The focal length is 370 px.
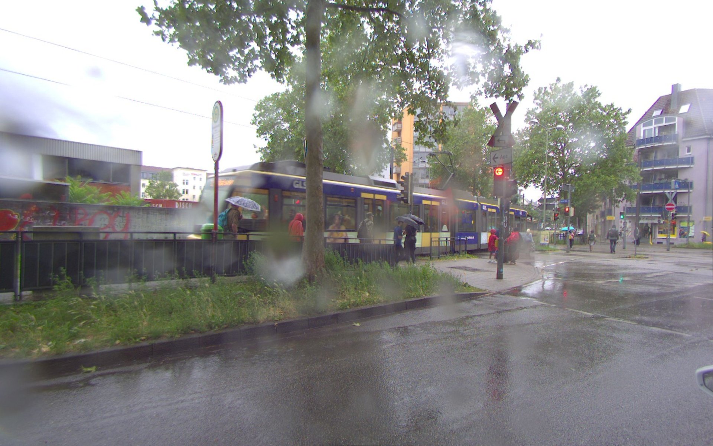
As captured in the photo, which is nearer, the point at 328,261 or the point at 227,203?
the point at 328,261

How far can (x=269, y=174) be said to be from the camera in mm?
11039

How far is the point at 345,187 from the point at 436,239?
19.1 ft

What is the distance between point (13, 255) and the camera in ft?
17.7

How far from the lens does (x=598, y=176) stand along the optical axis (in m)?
33.3

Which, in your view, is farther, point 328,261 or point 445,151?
point 445,151

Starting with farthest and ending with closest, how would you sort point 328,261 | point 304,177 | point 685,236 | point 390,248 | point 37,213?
point 685,236 → point 37,213 → point 390,248 → point 328,261 → point 304,177

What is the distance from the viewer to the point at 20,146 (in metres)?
17.3

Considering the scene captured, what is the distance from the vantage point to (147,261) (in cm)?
657

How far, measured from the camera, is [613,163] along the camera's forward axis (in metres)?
34.1

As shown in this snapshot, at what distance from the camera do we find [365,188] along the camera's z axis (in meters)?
14.2

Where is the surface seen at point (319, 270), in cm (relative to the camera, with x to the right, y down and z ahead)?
(-76, 81, 695)

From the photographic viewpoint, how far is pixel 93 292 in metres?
5.76

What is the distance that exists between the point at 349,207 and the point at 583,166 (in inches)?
1195

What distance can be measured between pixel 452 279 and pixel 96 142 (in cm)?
2008

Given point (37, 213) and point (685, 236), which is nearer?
point (37, 213)

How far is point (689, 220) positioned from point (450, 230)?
40826mm

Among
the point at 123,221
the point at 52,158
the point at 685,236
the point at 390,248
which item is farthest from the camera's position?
the point at 685,236

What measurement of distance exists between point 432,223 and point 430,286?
10.1 metres

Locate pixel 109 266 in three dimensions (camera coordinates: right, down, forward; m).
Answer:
(-4.21, 0.66, 6.16)

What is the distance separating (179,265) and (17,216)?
10.3m

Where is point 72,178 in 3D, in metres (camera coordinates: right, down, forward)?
(-12.53, -1.97, 16.00)

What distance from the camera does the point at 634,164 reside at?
41985 millimetres
